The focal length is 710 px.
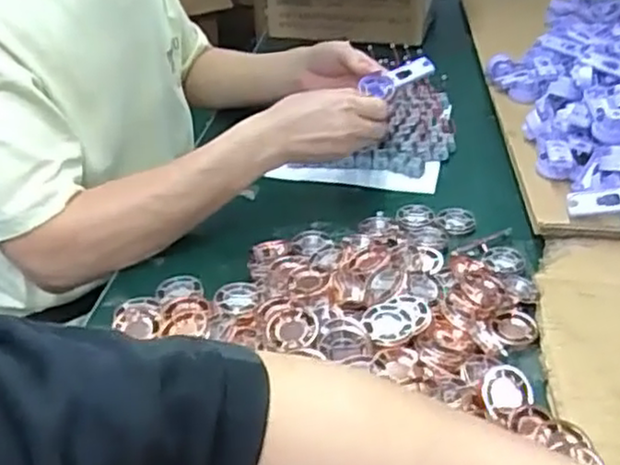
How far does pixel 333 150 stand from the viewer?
711 millimetres

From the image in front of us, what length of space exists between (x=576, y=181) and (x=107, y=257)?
46.4 centimetres

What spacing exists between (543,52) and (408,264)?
1.652ft

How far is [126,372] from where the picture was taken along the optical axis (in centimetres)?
28.3

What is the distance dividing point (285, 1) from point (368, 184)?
1.789 feet

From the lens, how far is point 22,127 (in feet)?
2.078

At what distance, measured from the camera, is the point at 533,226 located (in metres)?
0.659

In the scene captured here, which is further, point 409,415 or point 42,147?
point 42,147

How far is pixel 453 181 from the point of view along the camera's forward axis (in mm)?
795

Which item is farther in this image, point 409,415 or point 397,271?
point 397,271

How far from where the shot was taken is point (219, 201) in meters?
0.689

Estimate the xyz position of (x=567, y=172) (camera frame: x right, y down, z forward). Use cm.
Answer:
(26.6, -6.1, 71.1)

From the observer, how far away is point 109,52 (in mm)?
741

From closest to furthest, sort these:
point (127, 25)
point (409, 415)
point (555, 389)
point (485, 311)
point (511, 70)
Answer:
point (409, 415), point (555, 389), point (485, 311), point (127, 25), point (511, 70)

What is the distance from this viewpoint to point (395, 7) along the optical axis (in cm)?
111.8

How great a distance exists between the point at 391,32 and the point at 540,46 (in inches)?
11.35

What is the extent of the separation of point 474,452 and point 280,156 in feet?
1.455

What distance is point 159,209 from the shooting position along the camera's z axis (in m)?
0.660

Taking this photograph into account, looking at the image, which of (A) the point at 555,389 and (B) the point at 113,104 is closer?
(A) the point at 555,389

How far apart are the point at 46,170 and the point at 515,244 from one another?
0.441 metres

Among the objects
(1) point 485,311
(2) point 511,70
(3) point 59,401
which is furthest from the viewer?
(2) point 511,70

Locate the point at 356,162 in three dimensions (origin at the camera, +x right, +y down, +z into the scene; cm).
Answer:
(5.4, -8.2, 82.1)

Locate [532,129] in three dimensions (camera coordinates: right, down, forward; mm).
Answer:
(263, -122, 814)
